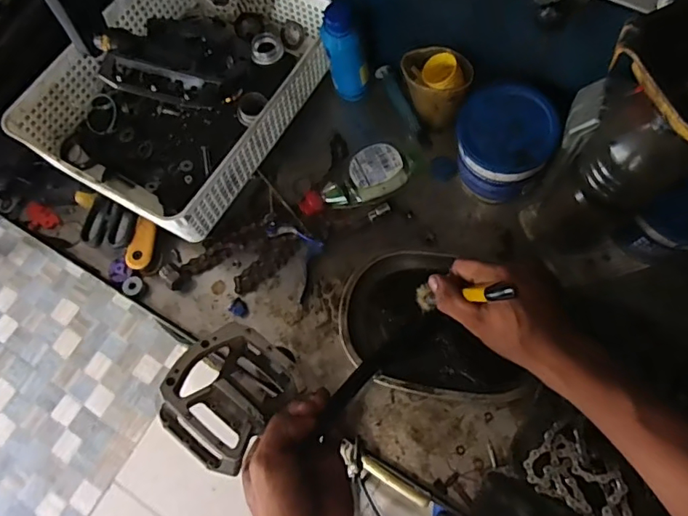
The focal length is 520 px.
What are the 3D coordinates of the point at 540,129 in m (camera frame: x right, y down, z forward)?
(0.203, -0.133, 0.515)

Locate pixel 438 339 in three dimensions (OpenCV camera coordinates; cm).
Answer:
(10.6, 8.9, 57.4)

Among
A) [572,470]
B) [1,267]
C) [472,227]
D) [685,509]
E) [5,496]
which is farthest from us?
[1,267]

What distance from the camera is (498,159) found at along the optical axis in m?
0.519

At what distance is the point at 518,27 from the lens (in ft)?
1.537

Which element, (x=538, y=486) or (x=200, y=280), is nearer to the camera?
(x=538, y=486)

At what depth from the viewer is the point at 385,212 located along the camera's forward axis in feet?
2.015

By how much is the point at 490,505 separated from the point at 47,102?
63.9 centimetres

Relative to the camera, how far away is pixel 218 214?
59.2 centimetres

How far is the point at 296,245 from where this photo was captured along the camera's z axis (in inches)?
24.58

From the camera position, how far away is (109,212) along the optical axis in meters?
0.644

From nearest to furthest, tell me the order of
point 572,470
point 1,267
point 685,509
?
point 685,509, point 572,470, point 1,267

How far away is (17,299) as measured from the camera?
1.664m

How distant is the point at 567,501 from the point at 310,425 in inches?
10.49

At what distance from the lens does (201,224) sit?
0.564 metres

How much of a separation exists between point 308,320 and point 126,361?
1134mm

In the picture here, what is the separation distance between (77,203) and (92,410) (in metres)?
1.021

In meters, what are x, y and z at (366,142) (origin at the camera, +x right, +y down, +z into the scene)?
(0.030, -0.150, 0.655)

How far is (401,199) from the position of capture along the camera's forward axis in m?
0.621

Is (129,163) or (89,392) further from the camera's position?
(89,392)

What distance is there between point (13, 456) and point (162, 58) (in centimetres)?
148.6

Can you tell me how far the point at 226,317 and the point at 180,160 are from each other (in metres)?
0.196

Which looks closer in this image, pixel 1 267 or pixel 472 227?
pixel 472 227
